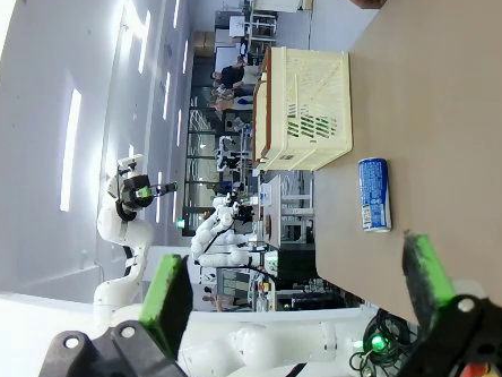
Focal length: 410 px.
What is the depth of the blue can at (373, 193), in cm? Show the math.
Physical span ≈ 13.3 cm
Edges: (372, 158), (376, 231)
Span in pixels = √((376 - 372)² + (231 - 158)²) = 73 px
Depth = focal length · physical span / span in pixels = 410 · 13.3 / 73 = 74.7 cm
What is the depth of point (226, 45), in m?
4.85
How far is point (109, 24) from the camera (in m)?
3.50
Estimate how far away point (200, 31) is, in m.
4.83
